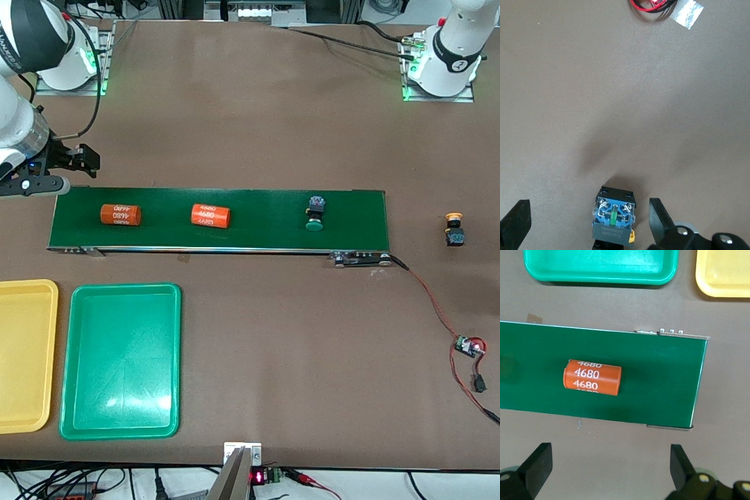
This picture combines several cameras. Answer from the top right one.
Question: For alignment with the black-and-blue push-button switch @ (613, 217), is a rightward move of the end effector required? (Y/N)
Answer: Y

